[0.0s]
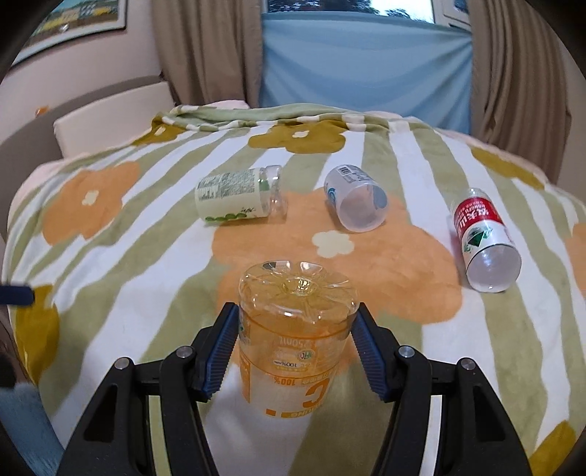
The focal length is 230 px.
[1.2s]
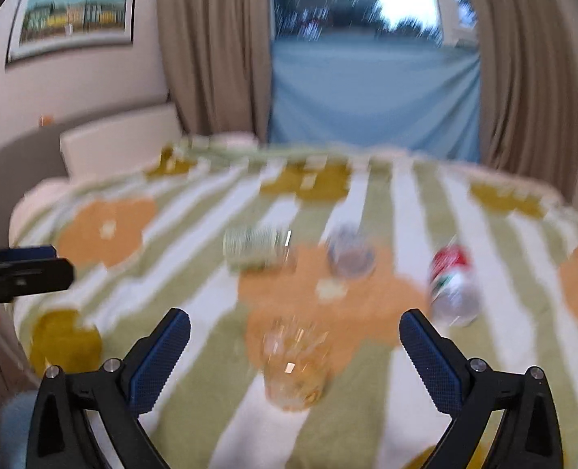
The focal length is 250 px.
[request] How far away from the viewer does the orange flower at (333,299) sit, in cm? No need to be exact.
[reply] 32
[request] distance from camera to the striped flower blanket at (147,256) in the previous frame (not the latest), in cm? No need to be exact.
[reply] 23
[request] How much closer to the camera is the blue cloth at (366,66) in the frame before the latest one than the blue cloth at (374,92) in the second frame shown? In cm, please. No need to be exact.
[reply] 24
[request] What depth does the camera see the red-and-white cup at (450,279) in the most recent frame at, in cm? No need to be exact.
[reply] 25
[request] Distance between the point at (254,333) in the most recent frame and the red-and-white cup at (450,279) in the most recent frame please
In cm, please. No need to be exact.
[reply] 24
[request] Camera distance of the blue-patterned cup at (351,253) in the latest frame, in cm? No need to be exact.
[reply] 34
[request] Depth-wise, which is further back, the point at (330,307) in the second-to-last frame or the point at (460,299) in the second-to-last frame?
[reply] point at (460,299) in the second-to-last frame
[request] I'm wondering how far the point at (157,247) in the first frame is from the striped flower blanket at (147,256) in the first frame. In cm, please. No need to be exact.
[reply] 2
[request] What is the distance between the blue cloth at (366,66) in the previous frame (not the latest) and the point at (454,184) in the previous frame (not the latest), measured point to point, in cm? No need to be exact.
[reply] 86
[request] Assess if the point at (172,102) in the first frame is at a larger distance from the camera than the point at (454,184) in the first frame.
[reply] yes
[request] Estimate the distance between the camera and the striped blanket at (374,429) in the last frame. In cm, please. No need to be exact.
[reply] 16
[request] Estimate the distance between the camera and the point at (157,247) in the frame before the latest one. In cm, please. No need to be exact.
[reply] 25
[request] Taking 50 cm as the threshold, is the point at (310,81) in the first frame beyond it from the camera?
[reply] yes
